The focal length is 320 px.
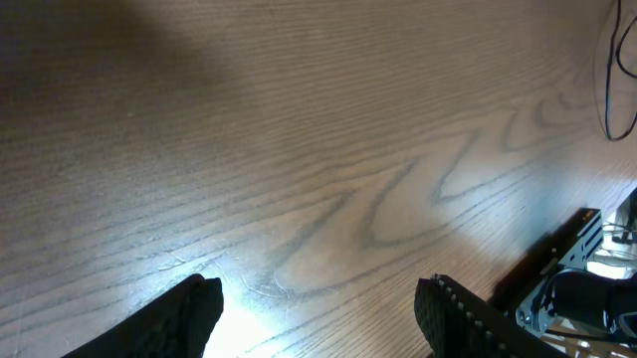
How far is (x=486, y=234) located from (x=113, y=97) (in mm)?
386

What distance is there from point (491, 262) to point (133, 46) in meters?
0.41

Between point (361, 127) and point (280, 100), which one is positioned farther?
point (361, 127)

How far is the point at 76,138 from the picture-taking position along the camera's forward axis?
168 mm

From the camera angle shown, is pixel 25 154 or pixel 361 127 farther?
pixel 361 127

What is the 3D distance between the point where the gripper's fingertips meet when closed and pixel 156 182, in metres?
0.14

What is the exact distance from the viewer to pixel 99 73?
0.564 ft

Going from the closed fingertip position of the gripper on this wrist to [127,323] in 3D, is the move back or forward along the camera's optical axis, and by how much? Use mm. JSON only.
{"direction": "back", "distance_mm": 30}

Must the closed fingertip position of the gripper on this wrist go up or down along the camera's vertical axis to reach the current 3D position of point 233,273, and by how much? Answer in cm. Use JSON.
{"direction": "down", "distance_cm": 2.9}

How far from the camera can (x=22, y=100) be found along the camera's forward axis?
15.6 cm

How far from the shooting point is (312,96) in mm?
245

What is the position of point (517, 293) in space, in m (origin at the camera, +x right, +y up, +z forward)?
(0.243, -0.142, 0.398)

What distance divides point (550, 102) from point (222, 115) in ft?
1.56

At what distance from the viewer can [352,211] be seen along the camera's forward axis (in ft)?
0.89

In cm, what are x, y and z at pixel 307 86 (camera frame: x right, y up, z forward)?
(-1.1, 7.0, 24.2)

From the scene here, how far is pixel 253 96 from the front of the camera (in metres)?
0.22

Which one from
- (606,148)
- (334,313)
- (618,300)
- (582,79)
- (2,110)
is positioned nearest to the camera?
(2,110)

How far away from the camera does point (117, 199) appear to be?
17.9 centimetres

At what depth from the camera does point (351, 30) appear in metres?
0.26

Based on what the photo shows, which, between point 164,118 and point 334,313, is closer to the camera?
point 164,118

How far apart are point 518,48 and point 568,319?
34.3 cm

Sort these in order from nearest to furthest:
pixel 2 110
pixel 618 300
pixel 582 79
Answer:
1. pixel 2 110
2. pixel 618 300
3. pixel 582 79

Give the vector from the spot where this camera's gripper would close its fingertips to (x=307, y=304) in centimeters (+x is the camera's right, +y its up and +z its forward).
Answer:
(-1.0, -6.3, 15.3)

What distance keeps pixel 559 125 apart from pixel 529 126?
0.10 meters

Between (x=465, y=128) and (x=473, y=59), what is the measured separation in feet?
0.26

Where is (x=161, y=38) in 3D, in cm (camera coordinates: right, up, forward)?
(-9.3, 8.3, 18.8)

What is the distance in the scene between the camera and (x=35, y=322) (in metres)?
0.16
